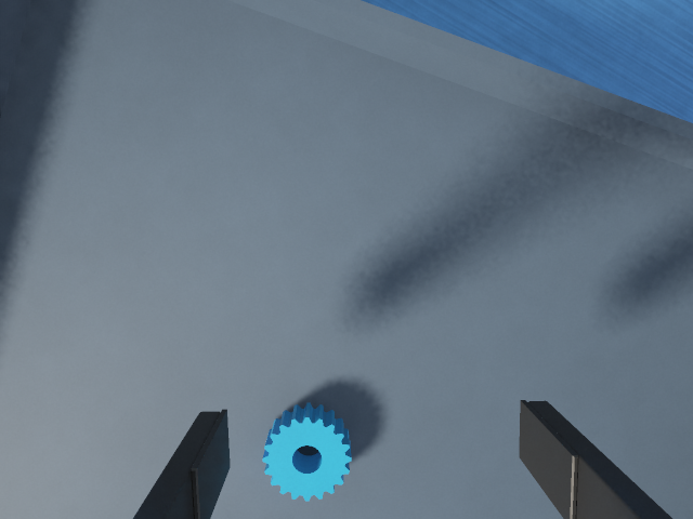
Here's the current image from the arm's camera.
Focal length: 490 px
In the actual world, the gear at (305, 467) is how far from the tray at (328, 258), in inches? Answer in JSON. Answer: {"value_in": 2.8}
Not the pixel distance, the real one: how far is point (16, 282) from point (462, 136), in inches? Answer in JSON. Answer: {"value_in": 6.1}
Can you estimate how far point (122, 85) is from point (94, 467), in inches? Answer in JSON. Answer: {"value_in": 5.1}
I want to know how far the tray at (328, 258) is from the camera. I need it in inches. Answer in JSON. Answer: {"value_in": 6.5}
